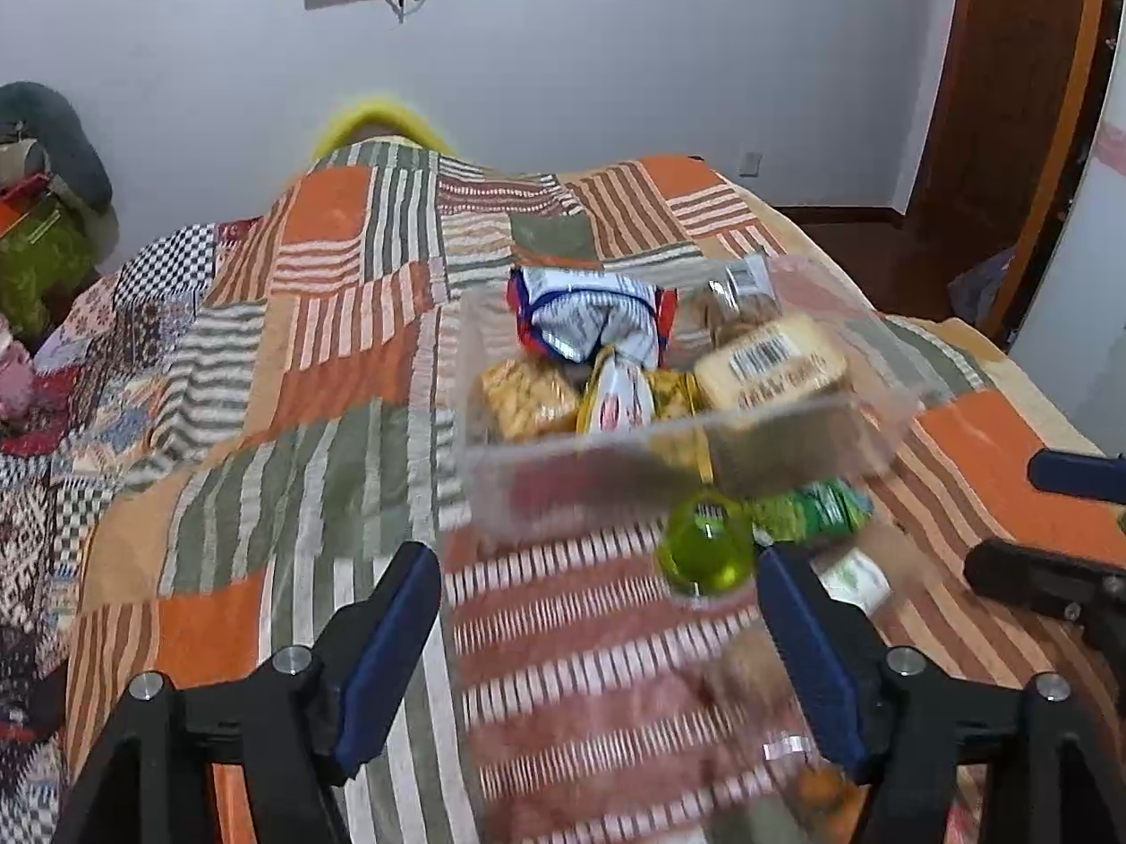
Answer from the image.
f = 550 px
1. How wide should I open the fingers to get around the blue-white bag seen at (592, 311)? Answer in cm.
8.5
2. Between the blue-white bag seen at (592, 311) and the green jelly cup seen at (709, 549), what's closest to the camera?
green jelly cup
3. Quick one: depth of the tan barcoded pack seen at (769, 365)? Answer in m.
0.277
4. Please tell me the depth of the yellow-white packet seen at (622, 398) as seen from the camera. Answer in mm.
269
